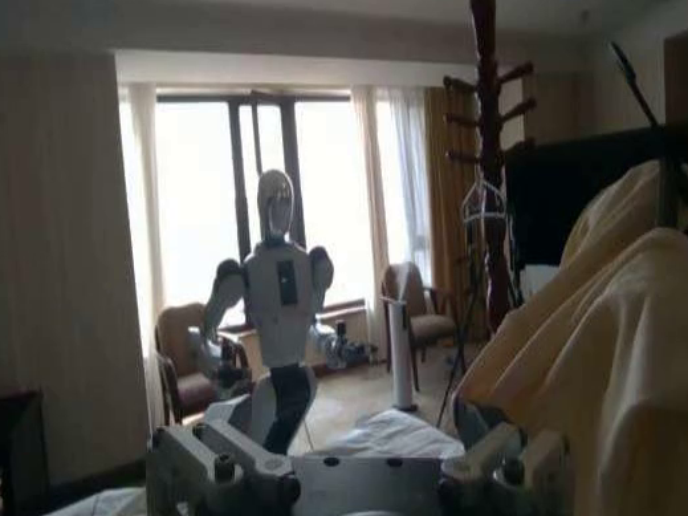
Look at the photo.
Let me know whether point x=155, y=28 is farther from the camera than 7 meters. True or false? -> false
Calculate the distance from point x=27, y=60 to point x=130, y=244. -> Point x=27, y=60 and point x=130, y=244 sit about 1.13 meters from each other.
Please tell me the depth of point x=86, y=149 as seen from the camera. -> Point x=86, y=149 appears at a camera distance of 2.96 meters.
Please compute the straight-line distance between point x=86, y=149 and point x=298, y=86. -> Measured point to point, point x=86, y=149 and point x=298, y=86 are 2.43 meters apart.
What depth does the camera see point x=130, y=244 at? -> The distance between the lens and point x=130, y=244 is 3.02 meters.
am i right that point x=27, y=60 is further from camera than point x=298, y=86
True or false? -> false
